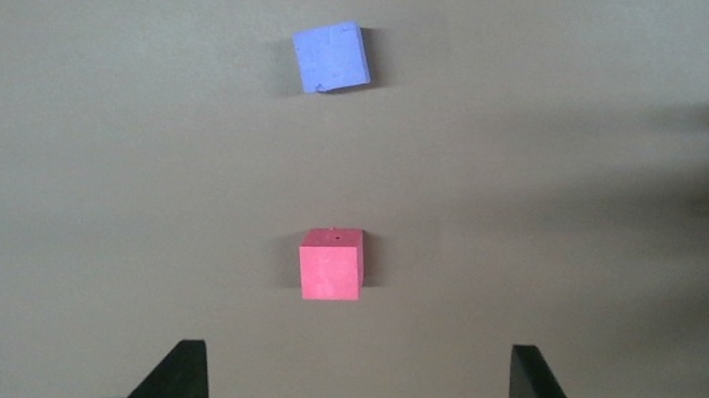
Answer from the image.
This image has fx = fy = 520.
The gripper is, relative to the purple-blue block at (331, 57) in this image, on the right.
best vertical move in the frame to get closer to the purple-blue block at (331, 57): up
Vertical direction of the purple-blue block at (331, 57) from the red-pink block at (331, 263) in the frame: up
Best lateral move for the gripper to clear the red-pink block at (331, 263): right.
